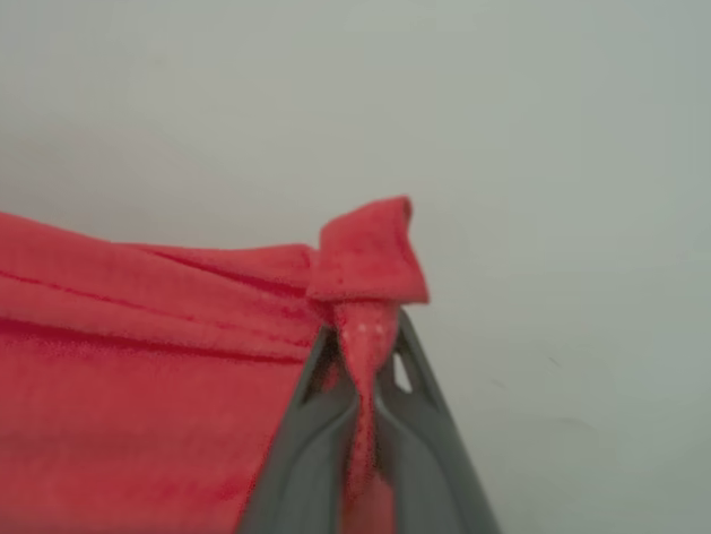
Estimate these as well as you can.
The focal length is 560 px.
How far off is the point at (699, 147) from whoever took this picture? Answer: roughly 0.25 m
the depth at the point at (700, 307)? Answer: roughly 0.28 m
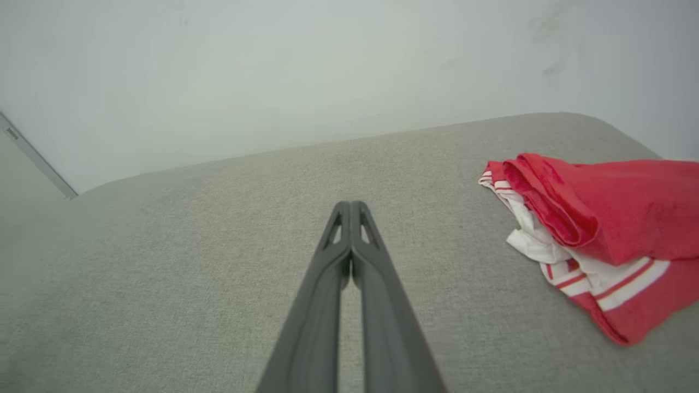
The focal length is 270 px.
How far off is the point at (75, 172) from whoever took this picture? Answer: roughly 0.86 m
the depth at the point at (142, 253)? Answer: roughly 0.34 m
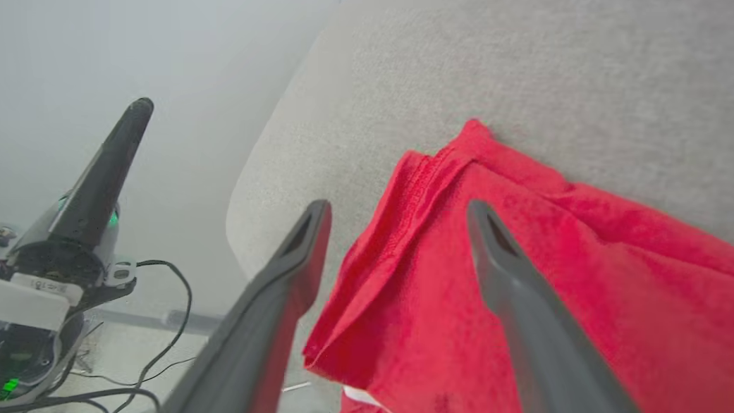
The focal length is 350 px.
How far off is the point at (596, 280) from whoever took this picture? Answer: roughly 0.14 m
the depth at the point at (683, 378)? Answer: roughly 0.11 m
